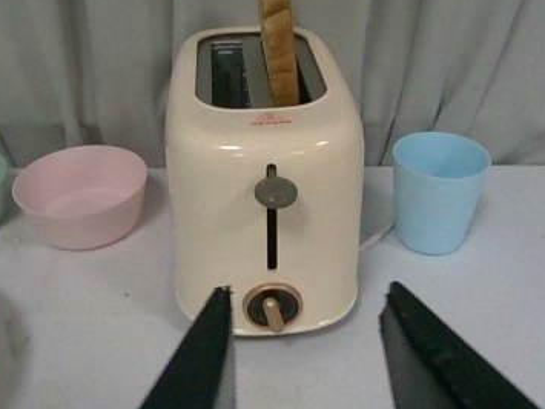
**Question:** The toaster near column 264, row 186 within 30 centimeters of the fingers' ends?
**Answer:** Yes.

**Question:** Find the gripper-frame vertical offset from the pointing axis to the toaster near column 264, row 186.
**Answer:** Down 11.5 centimeters.

